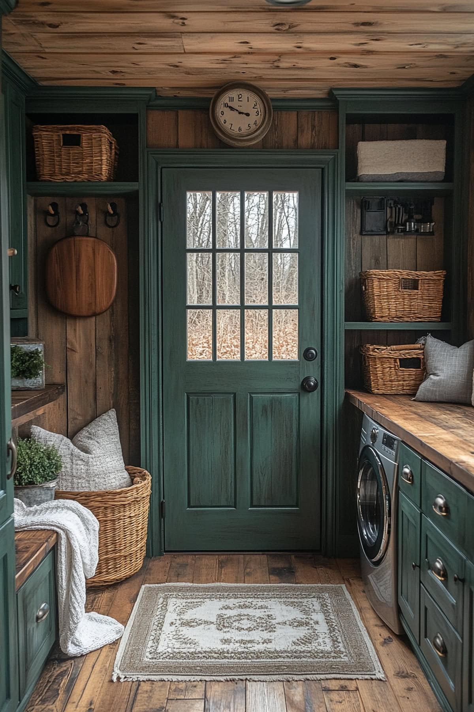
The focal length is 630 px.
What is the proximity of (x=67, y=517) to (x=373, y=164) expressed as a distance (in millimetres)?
2324

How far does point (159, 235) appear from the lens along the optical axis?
338 centimetres

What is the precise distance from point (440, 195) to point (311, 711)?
2630mm

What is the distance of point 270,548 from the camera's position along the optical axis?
11.5 ft

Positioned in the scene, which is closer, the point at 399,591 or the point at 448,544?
the point at 448,544

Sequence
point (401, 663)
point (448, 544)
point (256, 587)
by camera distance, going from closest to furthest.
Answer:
1. point (448, 544)
2. point (401, 663)
3. point (256, 587)

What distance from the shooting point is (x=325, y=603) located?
2861 millimetres

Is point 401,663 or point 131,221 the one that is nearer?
point 401,663

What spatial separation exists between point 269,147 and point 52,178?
1.16 meters

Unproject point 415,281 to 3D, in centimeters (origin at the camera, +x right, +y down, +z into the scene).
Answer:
(97, -40, 342)

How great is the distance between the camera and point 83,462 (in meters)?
3.12

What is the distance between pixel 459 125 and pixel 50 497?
275 centimetres

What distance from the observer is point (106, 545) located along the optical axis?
9.81ft

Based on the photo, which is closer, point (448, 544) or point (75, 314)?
point (448, 544)

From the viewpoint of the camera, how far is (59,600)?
7.84ft

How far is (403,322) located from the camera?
11.0 ft

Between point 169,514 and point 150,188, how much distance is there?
176 centimetres

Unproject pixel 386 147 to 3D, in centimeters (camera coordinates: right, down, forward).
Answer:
(79, -110, 334)

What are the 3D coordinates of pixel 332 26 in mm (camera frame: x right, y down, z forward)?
(384, -1317, 2531)

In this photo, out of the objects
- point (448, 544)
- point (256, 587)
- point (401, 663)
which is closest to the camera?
point (448, 544)

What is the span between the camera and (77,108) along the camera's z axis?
10.8 feet

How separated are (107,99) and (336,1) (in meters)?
1.43

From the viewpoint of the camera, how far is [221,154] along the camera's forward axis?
131 inches
